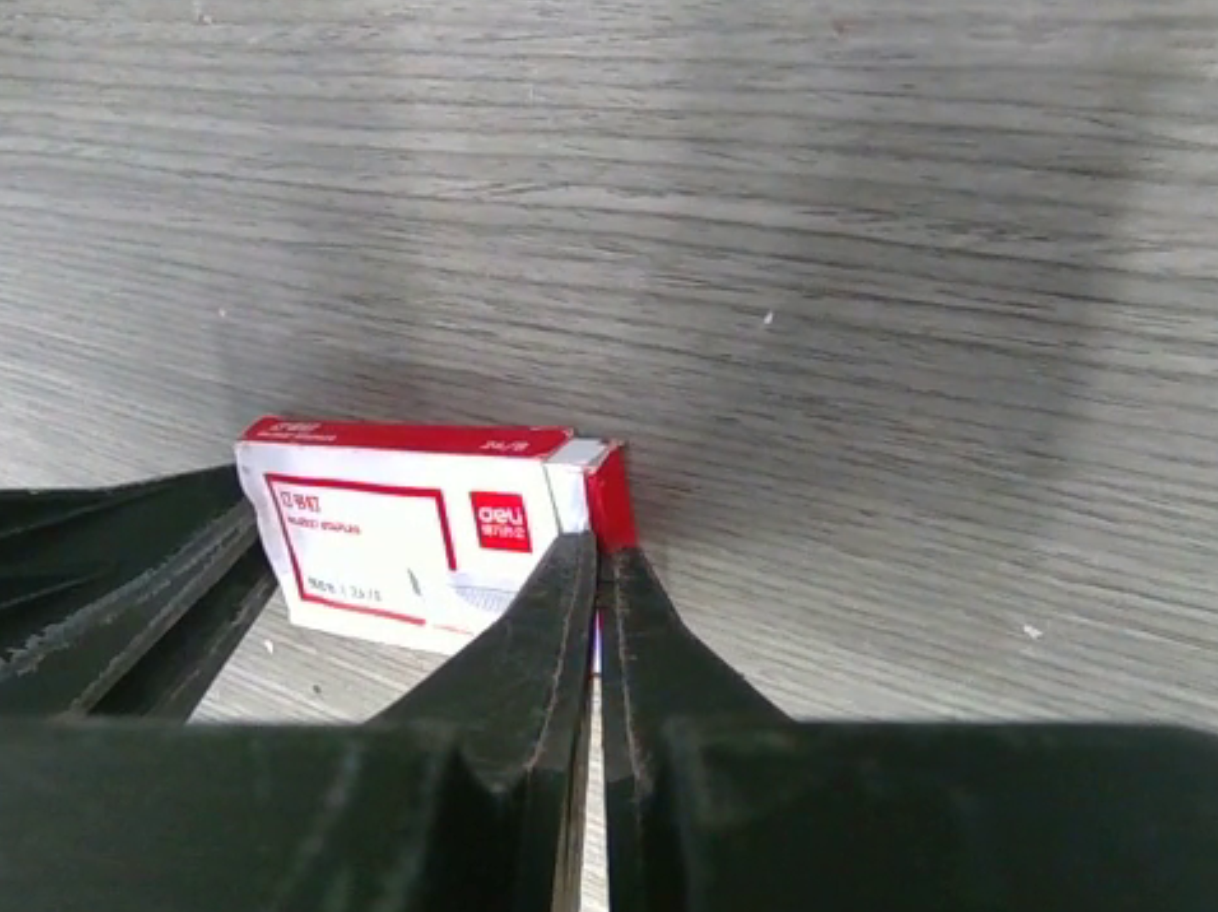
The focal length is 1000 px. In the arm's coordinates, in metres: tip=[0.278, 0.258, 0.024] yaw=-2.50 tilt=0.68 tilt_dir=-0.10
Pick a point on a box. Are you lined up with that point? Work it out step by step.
Box: at (431, 523)
Going straight down, the gripper lands at: (625, 538)
Error right in the picture ≈ -0.028 m
Error up in the picture ≈ 0.001 m
Picture right, in the arm's axes = (cos(yaw), sin(yaw)) = (cos(-2.50), sin(-2.50)) = (-0.801, -0.598)
Picture up, in the arm's axes = (-sin(yaw), cos(yaw)) = (0.598, -0.801)
Move = error right × picture right + error up × picture up = -0.028 × (-0.801, -0.598) + 0.001 × (0.598, -0.801) = (0.023, 0.016) m
Goal = tip + move = (0.278, 0.258) + (0.023, 0.016) = (0.301, 0.274) m
Length of the move = √(0.023² + 0.016²) = 0.028 m
Lined up (within 0.02 m)? 0.028 ≥ 0.02, so no
